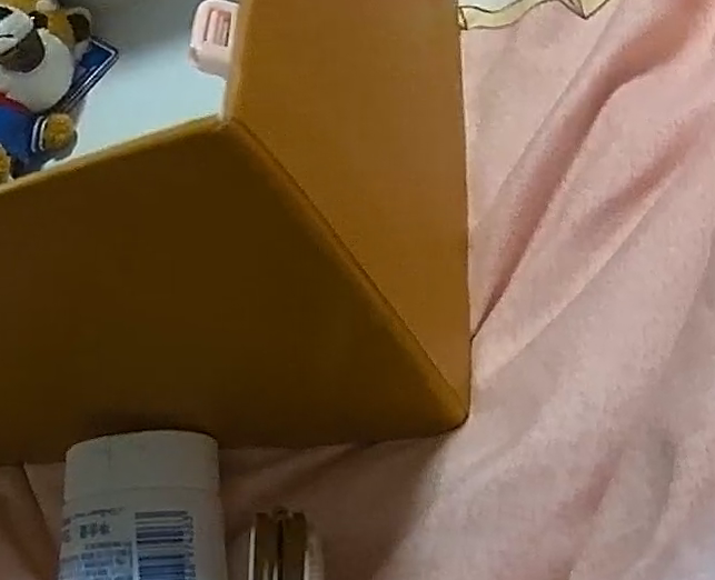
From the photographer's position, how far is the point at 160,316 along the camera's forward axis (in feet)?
0.50

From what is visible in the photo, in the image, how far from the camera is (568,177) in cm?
20.6

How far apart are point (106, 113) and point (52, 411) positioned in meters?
0.15

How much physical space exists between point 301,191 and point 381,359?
51 millimetres

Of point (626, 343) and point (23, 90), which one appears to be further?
point (23, 90)

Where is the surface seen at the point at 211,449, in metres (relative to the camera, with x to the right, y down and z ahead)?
(-0.037, 0.041, 0.209)

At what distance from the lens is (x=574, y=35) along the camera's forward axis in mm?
231

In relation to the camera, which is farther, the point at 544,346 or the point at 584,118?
the point at 584,118

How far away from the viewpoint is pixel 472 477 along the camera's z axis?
178 mm

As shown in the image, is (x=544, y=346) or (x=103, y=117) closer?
(x=544, y=346)

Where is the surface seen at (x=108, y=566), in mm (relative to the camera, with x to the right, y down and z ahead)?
(-63, 69, 196)

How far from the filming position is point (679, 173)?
192mm

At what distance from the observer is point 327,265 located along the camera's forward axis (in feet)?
0.45

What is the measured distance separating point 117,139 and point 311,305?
186 mm

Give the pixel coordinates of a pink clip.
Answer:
(217,37)

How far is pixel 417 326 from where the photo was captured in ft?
0.54

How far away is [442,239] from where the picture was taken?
0.631ft

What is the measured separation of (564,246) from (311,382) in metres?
0.07

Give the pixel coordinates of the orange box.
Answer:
(126, 270)
